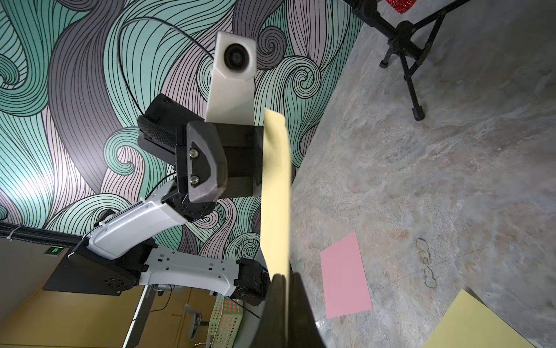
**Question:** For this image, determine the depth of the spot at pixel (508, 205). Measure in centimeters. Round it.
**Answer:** About 19 cm

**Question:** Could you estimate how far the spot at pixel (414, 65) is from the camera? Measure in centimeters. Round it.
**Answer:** About 32 cm

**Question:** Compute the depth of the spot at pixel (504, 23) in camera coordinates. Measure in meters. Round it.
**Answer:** About 0.24 m

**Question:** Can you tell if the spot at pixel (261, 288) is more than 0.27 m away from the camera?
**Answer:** Yes

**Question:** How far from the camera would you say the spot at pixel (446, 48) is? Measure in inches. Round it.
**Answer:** About 12 in

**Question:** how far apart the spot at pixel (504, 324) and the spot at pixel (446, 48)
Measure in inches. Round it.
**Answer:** About 13 in

